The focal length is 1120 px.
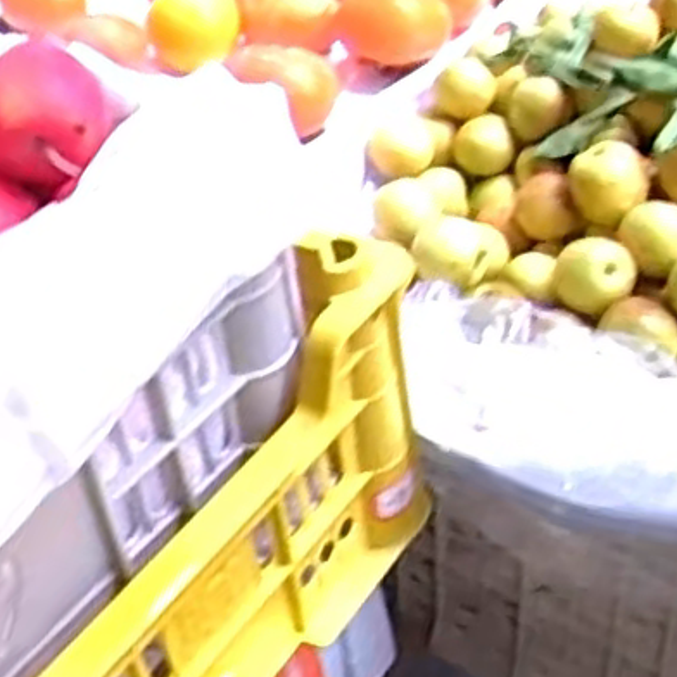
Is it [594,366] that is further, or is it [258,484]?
[594,366]

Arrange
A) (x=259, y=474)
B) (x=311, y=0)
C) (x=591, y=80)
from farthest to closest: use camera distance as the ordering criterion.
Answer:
(x=311, y=0) → (x=591, y=80) → (x=259, y=474)

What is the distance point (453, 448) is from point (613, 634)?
0.157m

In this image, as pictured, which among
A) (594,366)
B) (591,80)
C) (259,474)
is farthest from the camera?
(591,80)

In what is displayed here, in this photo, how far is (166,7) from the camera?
0.612 metres

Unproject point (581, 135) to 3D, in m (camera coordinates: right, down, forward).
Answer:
(0.117, -0.098, 0.528)

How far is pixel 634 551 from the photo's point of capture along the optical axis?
0.469 metres

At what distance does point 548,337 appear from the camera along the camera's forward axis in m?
0.441

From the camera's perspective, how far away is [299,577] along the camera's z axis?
0.425m

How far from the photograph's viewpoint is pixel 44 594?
13.59 inches

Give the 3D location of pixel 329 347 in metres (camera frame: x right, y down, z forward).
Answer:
(-0.003, 0.003, 0.380)

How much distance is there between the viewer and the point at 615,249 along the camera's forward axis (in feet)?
1.511

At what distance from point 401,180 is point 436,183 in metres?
0.035

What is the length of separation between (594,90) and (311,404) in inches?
9.36

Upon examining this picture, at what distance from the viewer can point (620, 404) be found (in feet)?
1.365

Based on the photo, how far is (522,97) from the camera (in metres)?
0.547

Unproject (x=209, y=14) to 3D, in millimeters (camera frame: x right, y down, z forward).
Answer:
(-70, -177, 608)

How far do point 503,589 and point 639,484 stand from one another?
0.176 m

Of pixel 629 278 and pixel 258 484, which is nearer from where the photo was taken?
pixel 258 484

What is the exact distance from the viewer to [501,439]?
1.392 feet

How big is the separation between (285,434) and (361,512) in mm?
82

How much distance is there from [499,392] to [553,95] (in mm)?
173

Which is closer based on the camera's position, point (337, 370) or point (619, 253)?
point (337, 370)
